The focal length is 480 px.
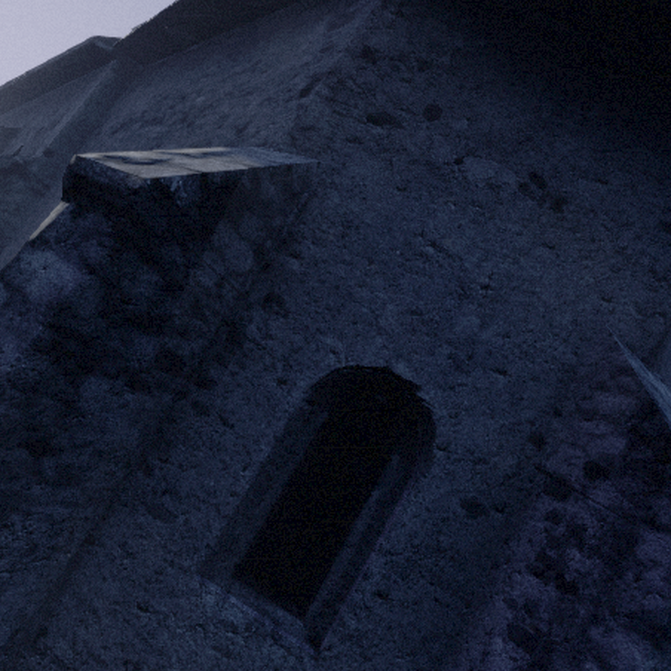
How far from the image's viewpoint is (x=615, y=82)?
161 inches

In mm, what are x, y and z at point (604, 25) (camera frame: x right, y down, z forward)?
(2134, -2428, 3936)

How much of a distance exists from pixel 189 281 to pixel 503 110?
2.92 m

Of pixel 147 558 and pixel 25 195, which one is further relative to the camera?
pixel 25 195

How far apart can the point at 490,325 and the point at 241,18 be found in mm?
5202

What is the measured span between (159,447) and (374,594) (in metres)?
1.81

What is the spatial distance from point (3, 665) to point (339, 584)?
2.26m

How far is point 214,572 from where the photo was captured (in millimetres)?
3224

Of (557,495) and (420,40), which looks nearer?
(557,495)

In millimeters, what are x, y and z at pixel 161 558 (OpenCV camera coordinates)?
(-1192, 1536, 3154)

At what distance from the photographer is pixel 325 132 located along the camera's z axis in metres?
3.98

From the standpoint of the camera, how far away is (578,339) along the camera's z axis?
140 inches

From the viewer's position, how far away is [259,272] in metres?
3.68

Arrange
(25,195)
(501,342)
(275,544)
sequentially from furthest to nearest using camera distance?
(25,195) → (501,342) → (275,544)

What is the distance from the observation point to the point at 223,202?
3045mm

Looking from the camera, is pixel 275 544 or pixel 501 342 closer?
pixel 275 544

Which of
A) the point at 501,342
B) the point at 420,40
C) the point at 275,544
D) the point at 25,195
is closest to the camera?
the point at 275,544

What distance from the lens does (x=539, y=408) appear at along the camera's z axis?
3414mm

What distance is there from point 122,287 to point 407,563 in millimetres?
2522

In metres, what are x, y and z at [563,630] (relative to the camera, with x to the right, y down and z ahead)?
(1.27, 1.65, 2.51)

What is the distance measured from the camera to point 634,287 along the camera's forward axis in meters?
3.65

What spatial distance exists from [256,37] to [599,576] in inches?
244

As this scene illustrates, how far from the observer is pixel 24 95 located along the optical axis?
1273 centimetres
